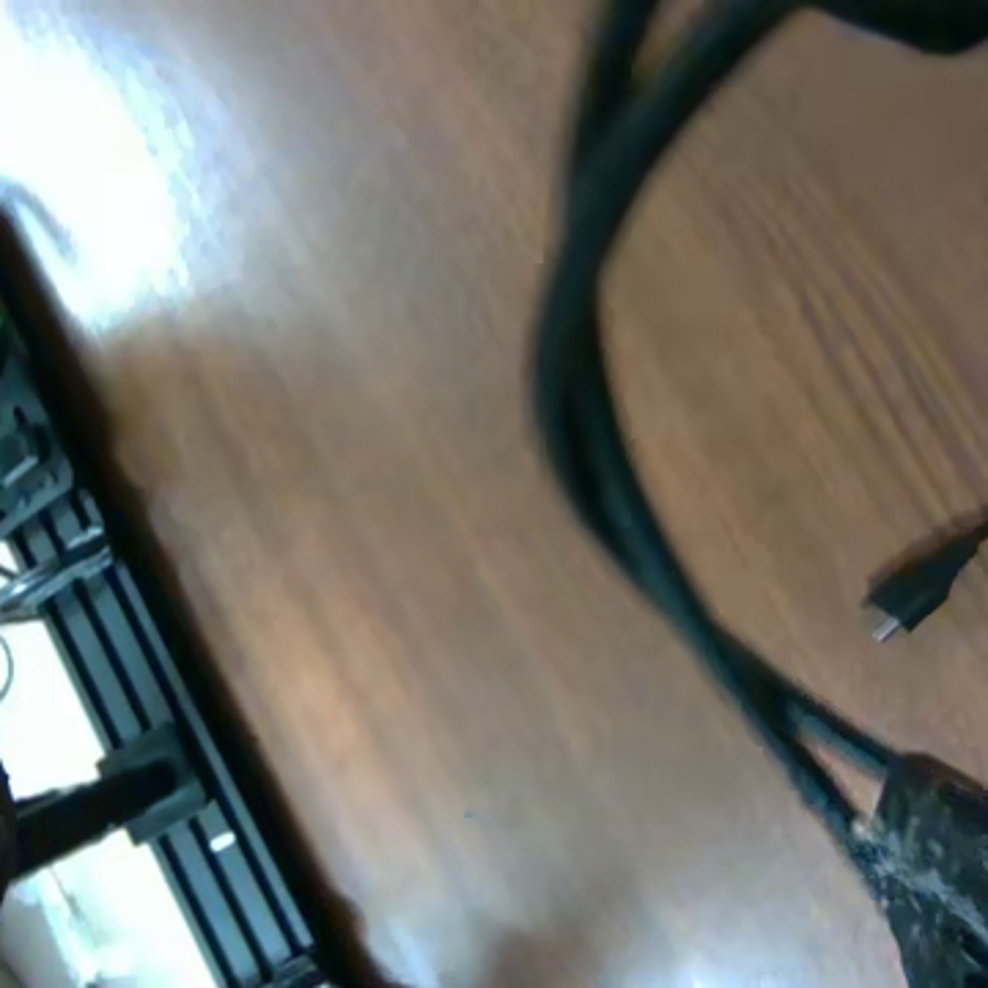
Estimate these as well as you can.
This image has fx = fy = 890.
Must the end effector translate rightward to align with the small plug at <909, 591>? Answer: yes
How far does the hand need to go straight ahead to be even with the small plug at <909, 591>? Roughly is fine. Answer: 9 in
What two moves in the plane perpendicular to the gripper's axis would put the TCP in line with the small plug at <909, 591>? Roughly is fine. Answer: right by 7 in / down by 4 in
